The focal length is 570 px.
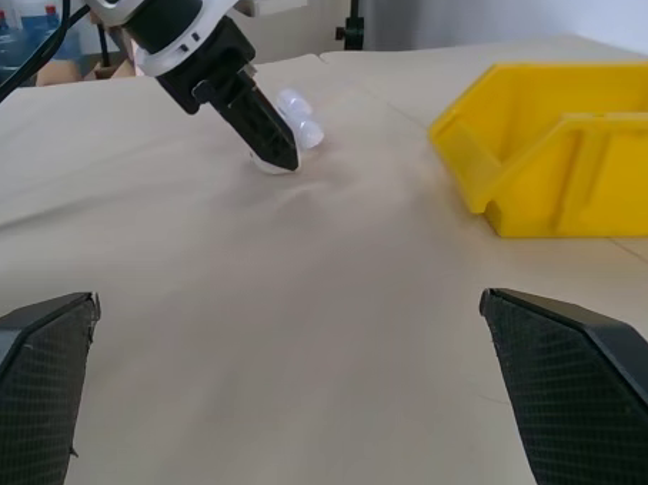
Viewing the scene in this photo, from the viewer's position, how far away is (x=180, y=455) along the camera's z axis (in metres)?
0.205

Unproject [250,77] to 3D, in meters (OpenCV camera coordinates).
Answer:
(-0.049, -0.108, 0.372)

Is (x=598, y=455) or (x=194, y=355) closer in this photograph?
(x=598, y=455)

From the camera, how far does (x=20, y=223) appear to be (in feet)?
1.152

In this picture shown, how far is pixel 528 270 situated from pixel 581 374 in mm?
271

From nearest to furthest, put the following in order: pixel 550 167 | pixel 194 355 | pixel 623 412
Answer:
pixel 623 412 < pixel 194 355 < pixel 550 167

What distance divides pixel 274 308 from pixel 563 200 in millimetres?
183

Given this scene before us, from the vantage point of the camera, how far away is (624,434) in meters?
0.068

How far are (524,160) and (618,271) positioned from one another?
85 millimetres

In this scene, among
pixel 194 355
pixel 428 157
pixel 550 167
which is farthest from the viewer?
pixel 428 157

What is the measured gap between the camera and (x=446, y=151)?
40.9cm

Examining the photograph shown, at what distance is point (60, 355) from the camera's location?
79 mm

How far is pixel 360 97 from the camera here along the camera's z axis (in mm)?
599

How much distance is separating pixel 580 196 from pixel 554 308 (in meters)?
0.282

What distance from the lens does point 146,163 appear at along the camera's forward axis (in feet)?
1.441

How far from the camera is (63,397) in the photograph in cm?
7.9

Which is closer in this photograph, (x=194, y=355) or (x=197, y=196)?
(x=194, y=355)

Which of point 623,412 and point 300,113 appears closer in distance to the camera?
point 623,412

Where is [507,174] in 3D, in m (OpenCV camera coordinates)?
(0.102, -0.038, 0.331)

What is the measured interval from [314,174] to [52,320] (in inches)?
14.21

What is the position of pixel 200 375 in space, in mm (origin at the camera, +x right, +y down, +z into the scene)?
(-55, 59, 243)

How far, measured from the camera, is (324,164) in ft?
1.475

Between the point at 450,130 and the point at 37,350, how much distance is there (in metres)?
0.387
